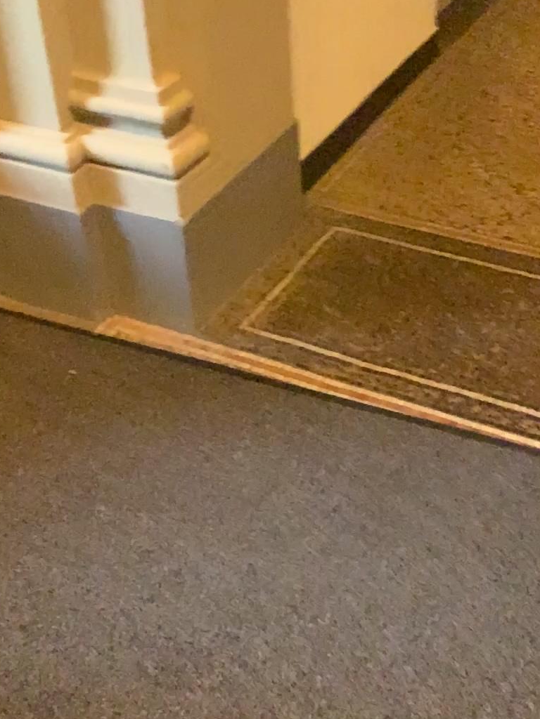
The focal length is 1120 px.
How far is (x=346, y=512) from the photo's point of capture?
6.56 ft

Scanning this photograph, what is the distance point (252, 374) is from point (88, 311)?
0.42m

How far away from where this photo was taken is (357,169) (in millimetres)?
3033

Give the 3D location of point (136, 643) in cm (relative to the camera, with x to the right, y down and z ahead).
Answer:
(-21, 45, 179)

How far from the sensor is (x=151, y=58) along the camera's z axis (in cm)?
223

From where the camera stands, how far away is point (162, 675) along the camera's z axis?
173 centimetres

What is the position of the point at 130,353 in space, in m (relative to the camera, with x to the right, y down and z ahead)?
(-0.30, -0.01, 2.41)

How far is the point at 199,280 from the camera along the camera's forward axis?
98.3 inches

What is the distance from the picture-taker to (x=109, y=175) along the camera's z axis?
7.71 feet

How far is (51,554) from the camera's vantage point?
195cm

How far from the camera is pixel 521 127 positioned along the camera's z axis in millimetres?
3223

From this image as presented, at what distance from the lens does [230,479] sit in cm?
208

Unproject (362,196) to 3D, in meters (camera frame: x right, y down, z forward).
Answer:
(0.24, -0.43, 2.92)
